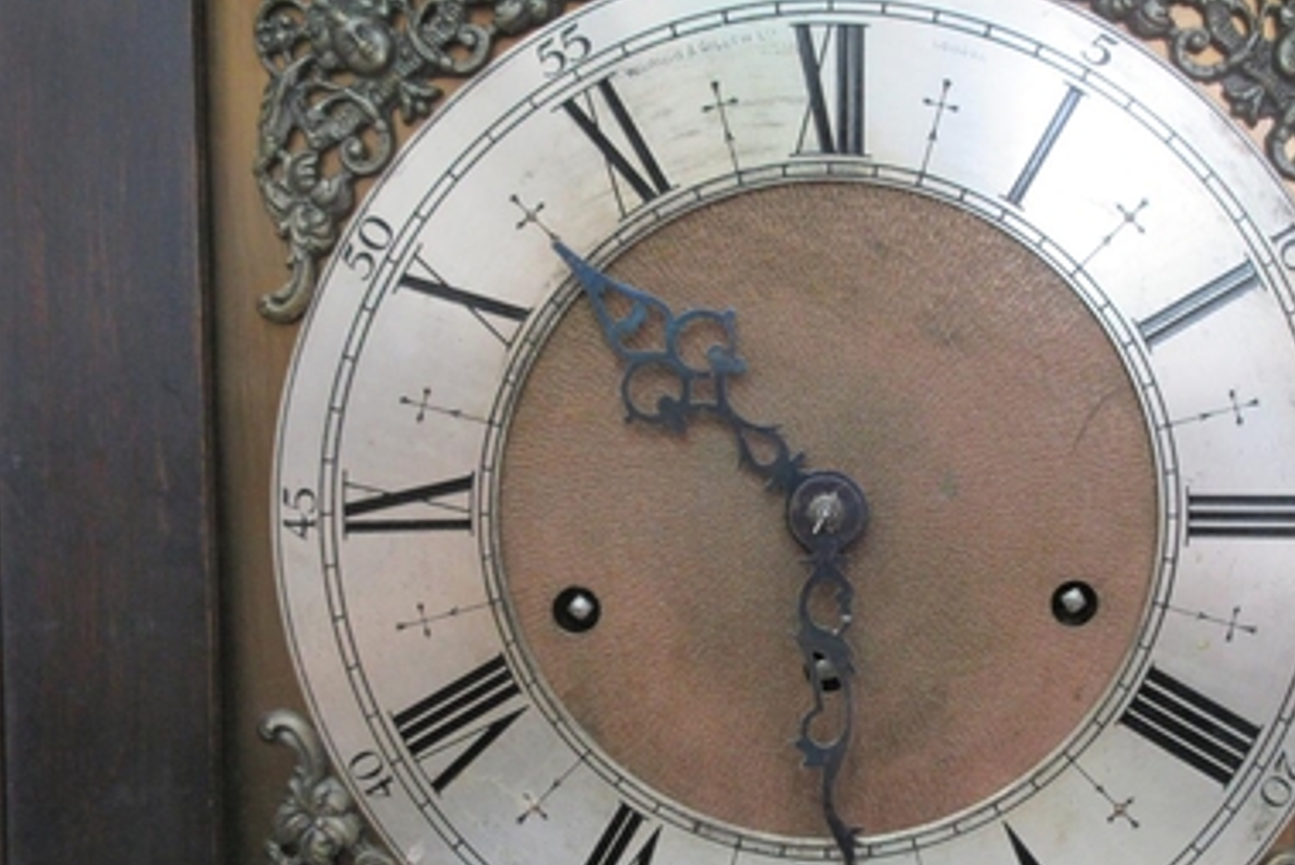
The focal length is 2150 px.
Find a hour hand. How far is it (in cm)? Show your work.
Location: (681, 367)
Edge pixels: (551, 241), (794, 483)
Size in pixels = sqrt((794 - 551)^2 + (483 - 241)^2) = 343 px
Actual size ≈ 7.3 cm
Distance from the camera = focal length * actual size / size in pixels = 2150 * 7.3 / 343 = 45.8 cm
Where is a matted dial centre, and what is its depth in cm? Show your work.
Location: (890, 432)
Edge pixels: (562, 699), (1101, 329)
Size in pixels = sqrt((1101 - 562)^2 + (699 - 329)^2) = 654 px
Actual size ≈ 14.0 cm
Distance from the camera = focal length * actual size / size in pixels = 2150 * 14.0 / 654 = 46.0 cm
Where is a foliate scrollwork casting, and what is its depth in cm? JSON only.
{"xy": [1289, 66], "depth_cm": 45.5}
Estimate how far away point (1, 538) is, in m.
0.455
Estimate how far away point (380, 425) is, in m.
0.458
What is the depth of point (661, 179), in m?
0.455
